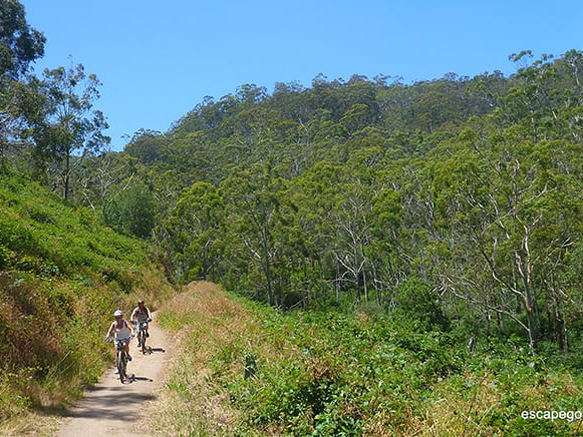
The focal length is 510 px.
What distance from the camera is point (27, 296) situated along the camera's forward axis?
11.3 meters

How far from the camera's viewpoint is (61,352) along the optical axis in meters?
9.56

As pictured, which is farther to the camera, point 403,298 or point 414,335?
point 403,298

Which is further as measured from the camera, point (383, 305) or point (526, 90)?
point (526, 90)

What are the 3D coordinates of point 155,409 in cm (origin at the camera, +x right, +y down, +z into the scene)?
(-217, 304, 803)

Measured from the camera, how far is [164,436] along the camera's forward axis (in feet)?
22.1

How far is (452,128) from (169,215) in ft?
127

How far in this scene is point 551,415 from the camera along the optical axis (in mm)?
5355

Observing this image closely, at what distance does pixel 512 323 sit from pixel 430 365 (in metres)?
32.3

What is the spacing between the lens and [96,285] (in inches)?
736

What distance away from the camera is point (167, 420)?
7304 millimetres

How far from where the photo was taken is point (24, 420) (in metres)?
6.54

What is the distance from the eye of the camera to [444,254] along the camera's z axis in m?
34.5

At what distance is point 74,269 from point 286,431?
47.3ft

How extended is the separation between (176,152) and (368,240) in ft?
124

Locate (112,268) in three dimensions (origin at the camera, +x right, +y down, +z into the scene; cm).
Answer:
(-790, 220, 2226)

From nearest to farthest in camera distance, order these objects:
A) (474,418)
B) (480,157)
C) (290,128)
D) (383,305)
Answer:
(474,418) → (480,157) → (383,305) → (290,128)

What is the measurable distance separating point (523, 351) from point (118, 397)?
6659mm

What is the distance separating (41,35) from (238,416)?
46.1ft

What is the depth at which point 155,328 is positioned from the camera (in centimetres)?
1740

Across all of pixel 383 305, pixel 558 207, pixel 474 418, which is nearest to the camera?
pixel 474 418

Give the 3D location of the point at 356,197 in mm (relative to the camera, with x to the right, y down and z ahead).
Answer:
(5647, -1788, 44642)

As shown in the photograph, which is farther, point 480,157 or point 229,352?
point 480,157
